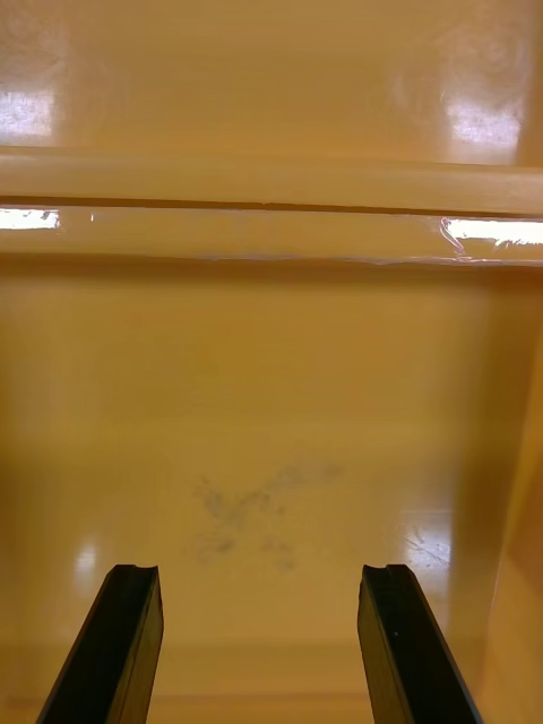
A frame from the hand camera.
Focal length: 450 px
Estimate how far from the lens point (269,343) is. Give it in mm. 225
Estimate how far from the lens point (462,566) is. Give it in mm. 263
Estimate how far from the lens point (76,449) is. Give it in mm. 234
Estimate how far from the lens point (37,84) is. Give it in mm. 192
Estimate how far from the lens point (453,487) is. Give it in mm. 250
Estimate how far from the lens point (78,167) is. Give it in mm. 143
